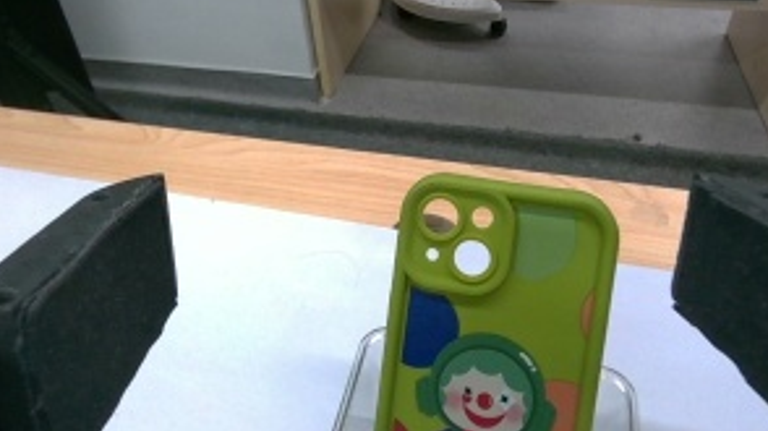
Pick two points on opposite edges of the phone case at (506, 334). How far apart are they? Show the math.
True size ≈ 7.5 cm
Edge pixels: (387, 320), (602, 347)
Size in pixels = √((602 - 387)² + (347 - 320)²) = 217 px
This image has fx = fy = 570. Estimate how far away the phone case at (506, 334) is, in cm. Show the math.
Depth = focal length · true size / size in pixels = 570 · 7.5 / 217 = 19.7 cm
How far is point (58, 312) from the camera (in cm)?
6.2
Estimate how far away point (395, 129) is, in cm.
152.4
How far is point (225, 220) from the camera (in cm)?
38.6
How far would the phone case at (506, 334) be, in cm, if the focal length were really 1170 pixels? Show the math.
Depth = focal length · true size / size in pixels = 1170 · 7.5 / 217 = 40.4 cm
